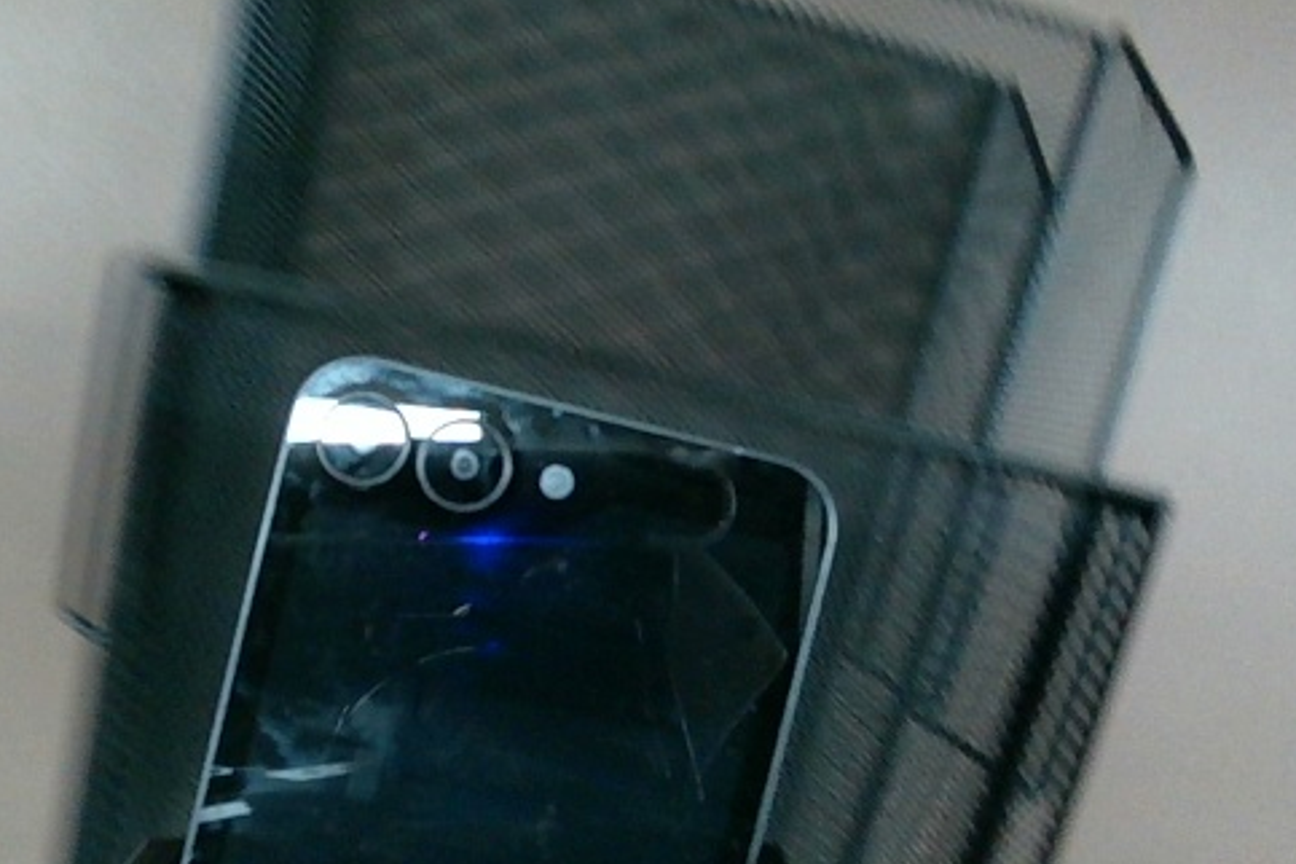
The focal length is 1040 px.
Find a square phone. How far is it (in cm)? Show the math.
Position in the image: (521, 645)
Endpoints: (233, 652), (770, 783)
Span in the image = √((770 − 233)² + (783 − 652)²) = 553 px
Actual span ≈ 7.4 cm
Depth = focal length × actual span ÷ span in the image = 1040 × 7.4 ÷ 553 = 13.9 cm
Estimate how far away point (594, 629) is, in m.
0.139
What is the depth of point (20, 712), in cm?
38.5
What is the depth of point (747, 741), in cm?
13.9
